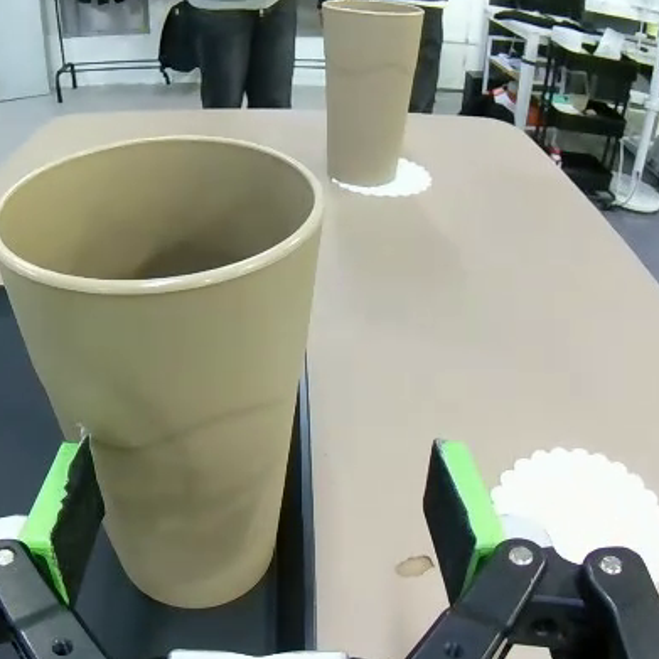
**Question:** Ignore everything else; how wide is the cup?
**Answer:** 2.8 in

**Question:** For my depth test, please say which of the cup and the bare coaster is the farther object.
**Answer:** the bare coaster

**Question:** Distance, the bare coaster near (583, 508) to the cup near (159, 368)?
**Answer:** 9.0 in

